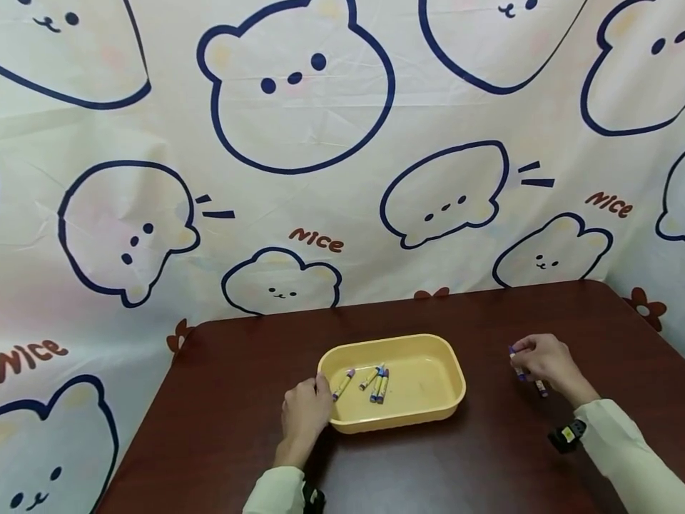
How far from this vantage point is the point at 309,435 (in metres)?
0.477

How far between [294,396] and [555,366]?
15.12 inches

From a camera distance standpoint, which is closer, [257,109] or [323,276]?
[257,109]

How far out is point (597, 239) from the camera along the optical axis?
0.699 metres

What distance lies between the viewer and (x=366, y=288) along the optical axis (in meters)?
0.792

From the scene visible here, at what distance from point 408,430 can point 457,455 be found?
0.083 m

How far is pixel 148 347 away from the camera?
66.4cm

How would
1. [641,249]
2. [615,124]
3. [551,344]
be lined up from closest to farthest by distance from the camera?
[551,344] < [615,124] < [641,249]

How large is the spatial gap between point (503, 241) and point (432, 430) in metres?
0.438

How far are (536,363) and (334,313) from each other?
467mm

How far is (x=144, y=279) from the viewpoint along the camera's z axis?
64.8 centimetres

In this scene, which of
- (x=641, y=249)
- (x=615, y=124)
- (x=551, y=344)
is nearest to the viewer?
(x=551, y=344)

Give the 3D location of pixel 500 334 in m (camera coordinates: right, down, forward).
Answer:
(0.336, 0.184, 0.695)

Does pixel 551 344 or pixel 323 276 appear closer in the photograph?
pixel 551 344

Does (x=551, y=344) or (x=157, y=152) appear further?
(x=157, y=152)

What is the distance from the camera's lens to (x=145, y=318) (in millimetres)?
651

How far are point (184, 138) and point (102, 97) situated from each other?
4.40 inches

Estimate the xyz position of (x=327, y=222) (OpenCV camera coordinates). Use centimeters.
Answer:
(-2.8, -7.2, 65.1)

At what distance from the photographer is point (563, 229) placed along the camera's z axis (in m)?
0.689

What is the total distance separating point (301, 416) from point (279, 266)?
0.327m

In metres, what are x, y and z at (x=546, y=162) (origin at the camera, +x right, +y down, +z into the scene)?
(0.391, -0.201, 0.615)

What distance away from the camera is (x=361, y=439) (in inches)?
21.67

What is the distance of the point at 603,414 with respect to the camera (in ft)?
1.226
